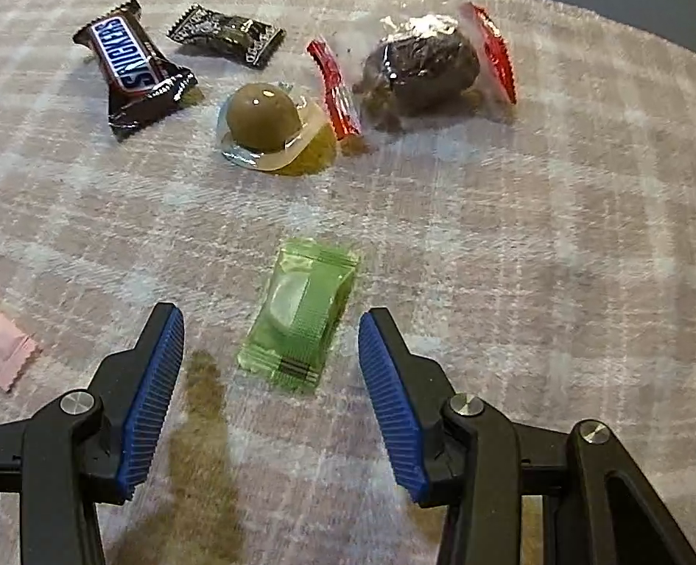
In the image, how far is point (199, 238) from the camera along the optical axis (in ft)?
0.492

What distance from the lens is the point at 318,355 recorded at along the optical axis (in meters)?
0.136

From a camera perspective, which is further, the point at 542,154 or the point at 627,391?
the point at 542,154

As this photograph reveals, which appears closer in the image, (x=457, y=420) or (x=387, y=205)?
(x=457, y=420)

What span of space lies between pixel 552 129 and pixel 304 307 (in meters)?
0.125

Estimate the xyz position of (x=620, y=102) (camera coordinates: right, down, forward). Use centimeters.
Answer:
(13.5, -7.7, 17.7)

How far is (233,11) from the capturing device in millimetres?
198

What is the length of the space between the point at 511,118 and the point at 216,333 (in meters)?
0.141

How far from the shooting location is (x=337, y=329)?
0.456 feet

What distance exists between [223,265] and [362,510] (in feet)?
0.294

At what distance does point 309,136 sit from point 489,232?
0.073m

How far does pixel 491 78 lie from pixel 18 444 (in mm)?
188

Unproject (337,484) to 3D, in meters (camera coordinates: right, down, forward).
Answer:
(-0.001, 0.058, 0.120)

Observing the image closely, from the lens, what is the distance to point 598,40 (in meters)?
0.194

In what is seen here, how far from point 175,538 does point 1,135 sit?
19.9 centimetres

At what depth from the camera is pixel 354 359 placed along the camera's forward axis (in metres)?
0.135

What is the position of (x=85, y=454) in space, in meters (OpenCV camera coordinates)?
(-0.042, 0.031, 0.064)

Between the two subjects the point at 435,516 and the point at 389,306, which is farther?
the point at 389,306

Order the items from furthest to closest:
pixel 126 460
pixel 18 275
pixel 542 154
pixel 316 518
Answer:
pixel 542 154 → pixel 18 275 → pixel 316 518 → pixel 126 460

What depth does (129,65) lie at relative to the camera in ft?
0.521

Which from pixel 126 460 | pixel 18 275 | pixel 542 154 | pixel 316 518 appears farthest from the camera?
pixel 542 154

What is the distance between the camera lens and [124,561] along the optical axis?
0.349 ft

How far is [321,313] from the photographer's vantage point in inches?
5.47
